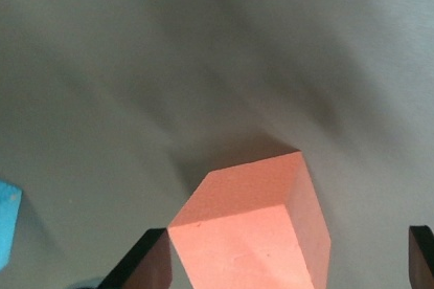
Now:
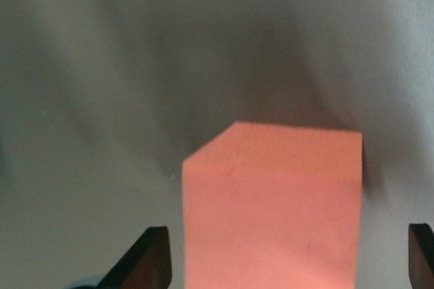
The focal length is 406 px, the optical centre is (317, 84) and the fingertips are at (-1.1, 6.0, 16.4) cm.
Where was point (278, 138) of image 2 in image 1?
[237, 179]
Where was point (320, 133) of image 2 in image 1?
[269, 163]
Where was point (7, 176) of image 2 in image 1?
[60, 252]
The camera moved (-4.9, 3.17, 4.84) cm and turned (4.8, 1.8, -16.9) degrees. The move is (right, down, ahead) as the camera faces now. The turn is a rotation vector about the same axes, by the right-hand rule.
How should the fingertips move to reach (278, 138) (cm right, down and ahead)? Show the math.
Same point in image 1: (237, 179)
Lens distortion: small
Corrected for the turn = (237, 179) rotated by (-4.8, -1.8, 16.9) degrees = (192, 186)
Disparity in x = 192 − 278 = -86 px
Pixels from centre = 192 − 317 = -125 px
Depth = (focal length × move right − pixels from centre × move ahead) / disparity = (406 × (-4.9) − (-125) × 4.84) / (-86) = (-1989.4 − (-605)) / (-86) = -1384.4 / (-86) = 16.1 cm
Right of the camera = (x − centre x) × depth / focal length = (278 − 317) × 16.1 / 406 = -1.5 cm
Down from the camera = (y − centre y) × depth / focal length = (138 − 84) × 16.1 / 406 = 2.1 cm
Offset = (right, down, depth) − fingertips = (-1.5, 2.1, 16.1) − (-1.1, 6.0, 16.4) = (-0.4, -3.9, -0.3) cm
If I closed now, would that point be between the fingertips? no
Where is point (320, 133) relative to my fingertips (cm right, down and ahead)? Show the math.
Same point in image 1: (269, 163)
Lens distortion: small
Corrected for the turn = (269, 163) rotated by (-4.8, -1.8, 16.9) degrees = (229, 179)
Disparity in x = 229 − 320 = -91 px
Pixels from centre = 229 − 317 = -88 px
Depth = (focal length × move right − pixels from centre × move ahead) / disparity = (406 × (-4.9) − (-88) × 4.84) / (-91) = (-1989.4 − (-425.92)) / (-91) = -1563.48 / (-91) = 17.2 cm
Right of the camera = (x − centre x) × depth / focal length = (320 − 317) × 17.2 / 406 = 0.1 cm
Down from the camera = (y − centre y) × depth / focal length = (133 − 84) × 17.2 / 406 = 2.1 cm
Offset = (right, down, depth) − fingertips = (0.1, 2.1, 17.2) − (-1.1, 6.0, 16.4) = (1.2, -3.9, 0.8) cm
If I closed now, would that point be between the fingertips? no
